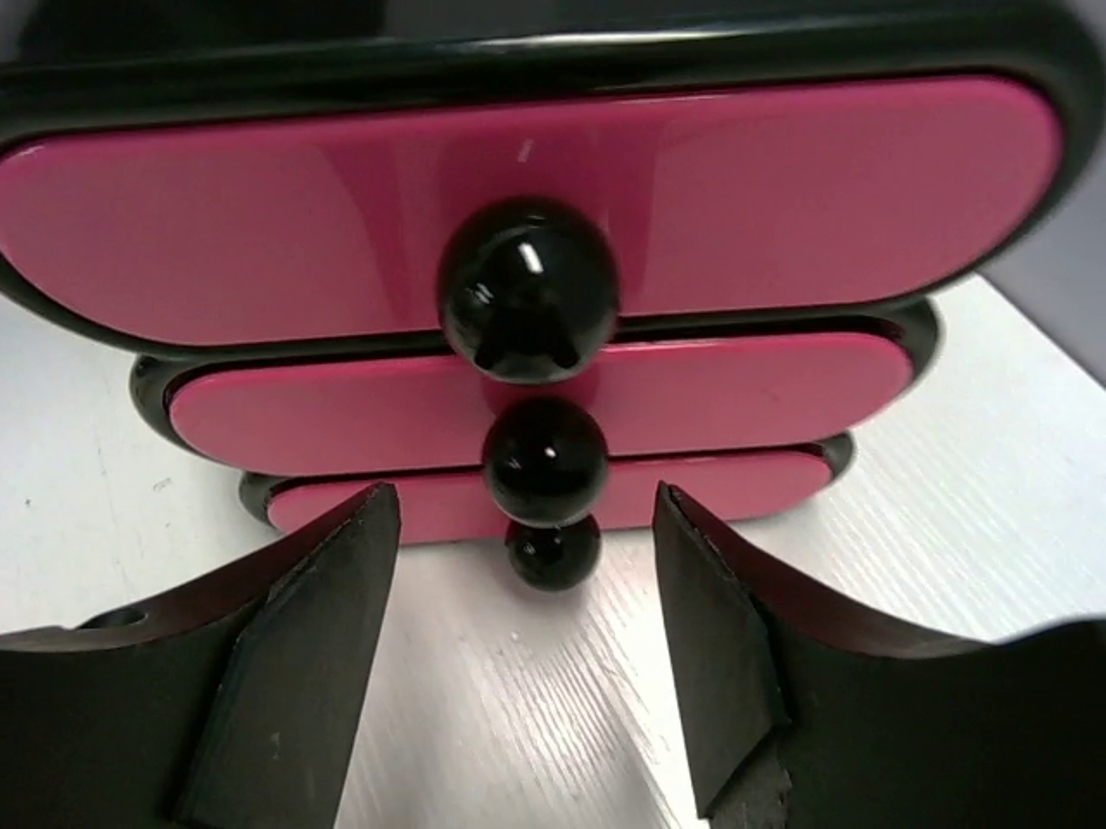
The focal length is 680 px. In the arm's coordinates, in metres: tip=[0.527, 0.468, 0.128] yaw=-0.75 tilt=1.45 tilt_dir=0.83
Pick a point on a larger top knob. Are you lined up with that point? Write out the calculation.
Larger top knob: at (527, 289)
Spot straight below the gripper: (527, 530)
Gap right in the image ≈ 0.002 m
Gap up in the image ≈ 0.013 m
Image right, in the arm's axes = (cos(yaw), sin(yaw)) = (cos(-0.75), sin(-0.75)) = (0.732, -0.682)
Image up, in the arm's axes = (-sin(yaw), cos(yaw)) = (0.682, 0.732)
Move = gap right × image right + gap up × image up = 0.002 × (0.732, -0.682) + 0.013 × (0.682, 0.732) = (0.010, 0.008) m
New position = tip + move = (0.527, 0.468) + (0.010, 0.008) = (0.537, 0.476) m
Distance to move = √(0.010² + 0.008²) = 0.013 m
Lined up (within 0.02 m)? 0.013 < 0.02, so yes
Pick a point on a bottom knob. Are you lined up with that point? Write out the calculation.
Bottom knob: at (555, 560)
Spot straight below the gripper: (527, 530)
Gap right in the image ≈ 0.006 m
Gap up in the image ≈ 0.007 m (as if seen from straight overhead; perspective puts the point's pixel below the landing spot)
Image right, in the arm's axes = (cos(yaw), sin(yaw)) = (cos(-0.75), sin(-0.75)) = (0.732, -0.682)
Image up, in the arm's axes = (-sin(yaw), cos(yaw)) = (0.682, 0.732)
Move = gap right × image right + gap up × image up = 0.006 × (0.732, -0.682) + 0.007 × (0.682, 0.732) = (0.009, 0.001) m
New position = tip + move = (0.527, 0.468) + (0.009, 0.001) = (0.536, 0.469) m
Distance to move = √(0.009² + 0.001²) = 0.009 m
Lined up (within 0.02 m)? 0.009 < 0.02, so yes
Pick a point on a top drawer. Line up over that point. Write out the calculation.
Top drawer: at (832, 194)
Spot straight below the gripper: (527, 530)
Gap right in the image ≈ 0.053 m
Gap up in the image ≈ 0.029 m
Image right, in the arm's axes = (cos(yaw), sin(yaw)) = (cos(-0.75), sin(-0.75)) = (0.732, -0.682)
Image up, in the arm's axes = (-sin(yaw), cos(yaw)) = (0.682, 0.732)
Move = gap right × image right + gap up × image up = 0.053 × (0.732, -0.682) + 0.029 × (0.682, 0.732) = (0.059, -0.015) m
New position = tip + move = (0.527, 0.468) + (0.059, -0.015) = (0.586, 0.453) m
Distance to move = √(0.059² + (-0.015)²) = 0.061 m
Lined up already (within 0.02 m)? 0.061 ≥ 0.02, so no
